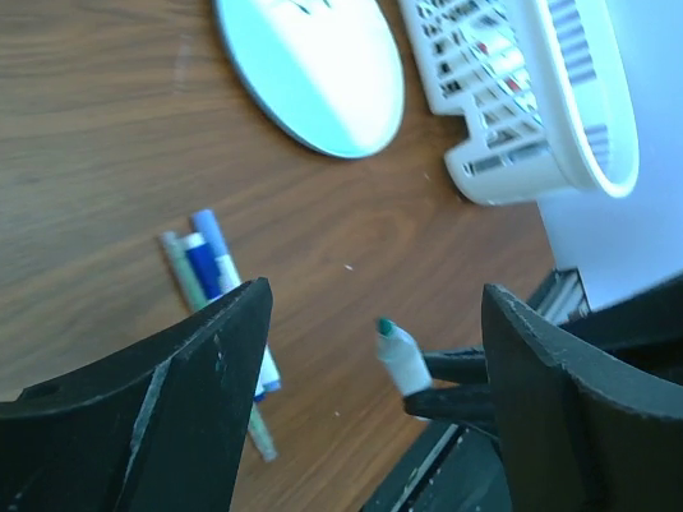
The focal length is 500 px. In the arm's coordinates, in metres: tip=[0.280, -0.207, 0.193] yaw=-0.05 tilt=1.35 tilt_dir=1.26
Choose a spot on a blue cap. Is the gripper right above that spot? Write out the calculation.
Blue cap: pixel (204, 220)
Spot straight below the gripper: (114, 345)
Offset right in the image: about 0.034 m
Offset up in the image: about 0.078 m
Image right, in the arm's axes = (cos(yaw), sin(yaw)) = (cos(-0.05), sin(-0.05)) = (0.999, -0.050)
Image up, in the arm's axes = (-sin(yaw), cos(yaw)) = (0.050, 0.999)
Move = offset right * image right + offset up * image up = 0.034 * (0.999, -0.050) + 0.078 * (0.050, 0.999) = (0.038, 0.076) m
Target = tip + move = (0.280, -0.207) + (0.038, 0.076) = (0.318, -0.131) m
Length of the move = sqrt(0.038^2 + 0.076^2) = 0.085 m
Lined up (within 0.02 m)? 0.085 >= 0.02, so no
